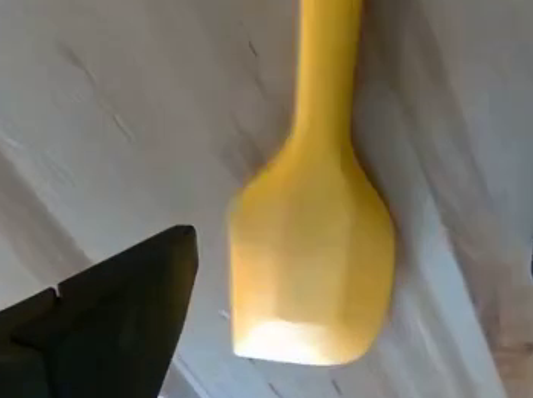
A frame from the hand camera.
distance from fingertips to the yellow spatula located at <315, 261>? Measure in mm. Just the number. 11
